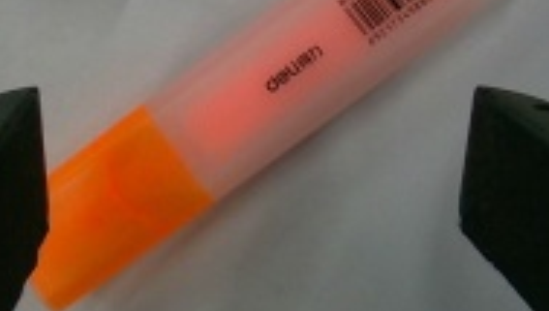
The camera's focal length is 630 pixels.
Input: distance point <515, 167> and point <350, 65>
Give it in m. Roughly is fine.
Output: 0.05 meters
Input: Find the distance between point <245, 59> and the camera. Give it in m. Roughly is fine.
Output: 0.12 meters
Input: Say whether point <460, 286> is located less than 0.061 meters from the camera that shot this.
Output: Nope
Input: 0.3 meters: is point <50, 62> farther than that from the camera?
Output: Nope
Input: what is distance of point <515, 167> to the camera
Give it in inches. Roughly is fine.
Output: 3 inches
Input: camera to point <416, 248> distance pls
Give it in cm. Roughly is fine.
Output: 14 centimeters
